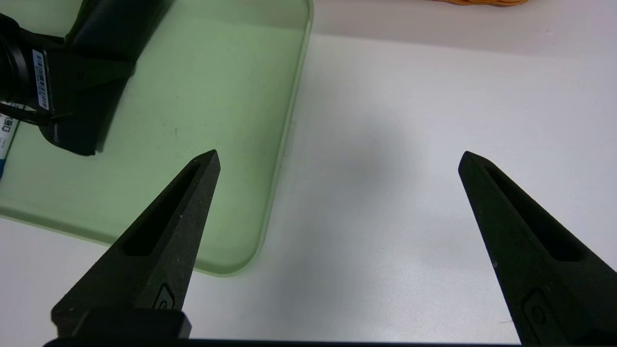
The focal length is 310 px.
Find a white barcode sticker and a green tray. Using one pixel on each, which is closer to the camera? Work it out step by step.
White barcode sticker: pixel (40, 80), depth ≈ 22.9 cm
Green tray: pixel (284, 121), depth ≈ 27.7 cm
Depths: 22.9 < 27.7
Answer: white barcode sticker
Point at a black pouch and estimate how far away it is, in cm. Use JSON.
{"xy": [115, 24], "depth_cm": 27.1}
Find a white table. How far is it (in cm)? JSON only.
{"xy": [409, 144], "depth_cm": 25.9}
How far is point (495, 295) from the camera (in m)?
0.234
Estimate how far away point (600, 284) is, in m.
0.065
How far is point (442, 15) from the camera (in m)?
0.269
